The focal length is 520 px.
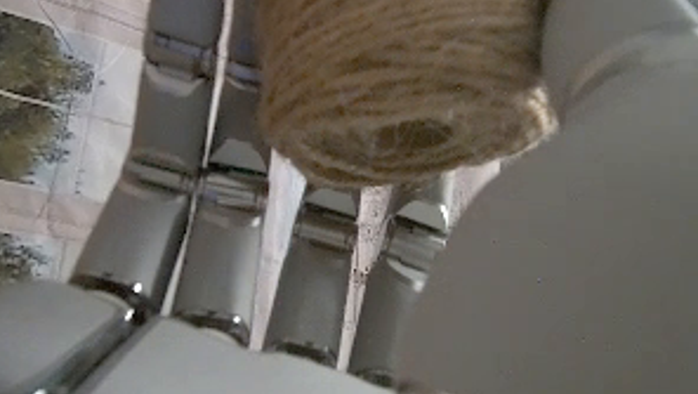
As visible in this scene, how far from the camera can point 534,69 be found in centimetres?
9.6

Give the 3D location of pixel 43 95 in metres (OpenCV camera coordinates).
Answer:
(-0.279, -0.084, 0.484)

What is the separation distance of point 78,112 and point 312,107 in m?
0.472

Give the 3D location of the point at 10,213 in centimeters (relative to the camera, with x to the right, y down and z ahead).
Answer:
(-28.7, 1.4, 44.4)

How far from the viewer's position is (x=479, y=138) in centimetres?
9.9

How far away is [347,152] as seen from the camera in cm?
10.1

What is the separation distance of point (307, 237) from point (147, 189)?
44mm

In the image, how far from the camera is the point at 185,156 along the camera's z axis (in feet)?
0.350

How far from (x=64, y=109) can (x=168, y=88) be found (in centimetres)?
44.9

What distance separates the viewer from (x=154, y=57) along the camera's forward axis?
0.105m

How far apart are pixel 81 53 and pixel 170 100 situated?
18.68 inches

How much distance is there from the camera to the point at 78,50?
511 mm

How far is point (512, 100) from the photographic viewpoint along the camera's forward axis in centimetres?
9.5

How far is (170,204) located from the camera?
0.343 ft

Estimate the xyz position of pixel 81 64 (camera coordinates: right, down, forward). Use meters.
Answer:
(-0.256, -0.115, 0.508)

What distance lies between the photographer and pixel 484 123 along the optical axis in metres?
0.097
